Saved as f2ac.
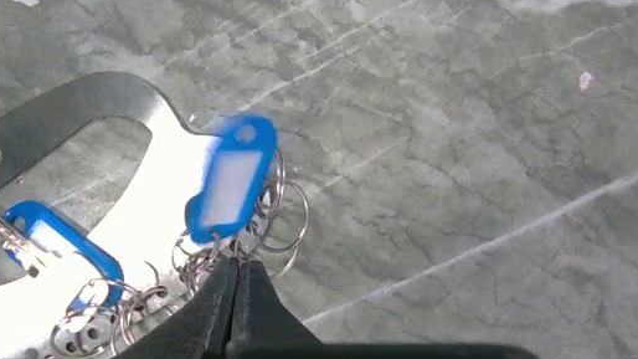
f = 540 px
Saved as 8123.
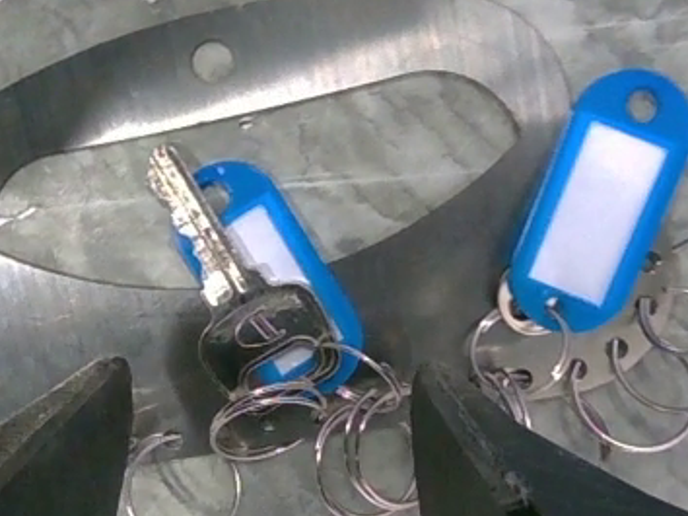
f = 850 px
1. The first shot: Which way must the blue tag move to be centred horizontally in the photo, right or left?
right
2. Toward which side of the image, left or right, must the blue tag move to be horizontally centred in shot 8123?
left
